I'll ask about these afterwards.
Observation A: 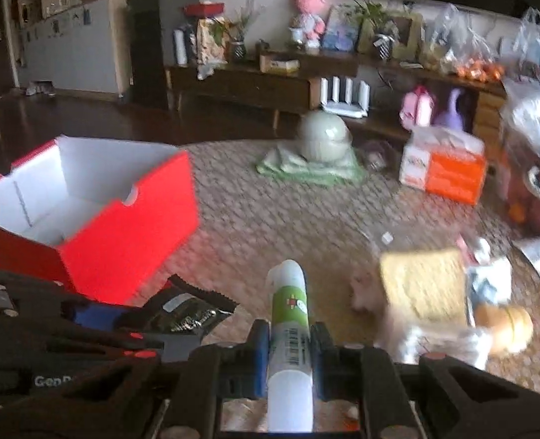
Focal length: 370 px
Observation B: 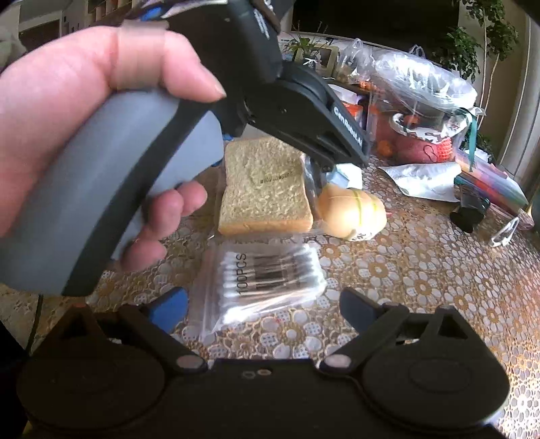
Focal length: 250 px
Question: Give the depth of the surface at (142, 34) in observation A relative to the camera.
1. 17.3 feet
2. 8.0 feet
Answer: 2

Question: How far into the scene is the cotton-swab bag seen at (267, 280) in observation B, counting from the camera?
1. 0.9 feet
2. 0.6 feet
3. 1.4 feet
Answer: 2

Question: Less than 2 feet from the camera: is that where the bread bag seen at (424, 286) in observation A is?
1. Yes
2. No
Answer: 1

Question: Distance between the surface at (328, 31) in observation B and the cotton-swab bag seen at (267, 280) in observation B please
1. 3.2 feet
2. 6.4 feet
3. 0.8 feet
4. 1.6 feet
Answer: 2

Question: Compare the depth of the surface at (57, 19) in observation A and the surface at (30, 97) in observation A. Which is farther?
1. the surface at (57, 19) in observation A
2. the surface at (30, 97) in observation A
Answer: 2

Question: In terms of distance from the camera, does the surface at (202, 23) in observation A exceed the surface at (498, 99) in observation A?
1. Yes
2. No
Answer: 1

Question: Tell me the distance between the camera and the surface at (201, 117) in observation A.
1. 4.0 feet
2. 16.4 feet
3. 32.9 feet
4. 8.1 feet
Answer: 4

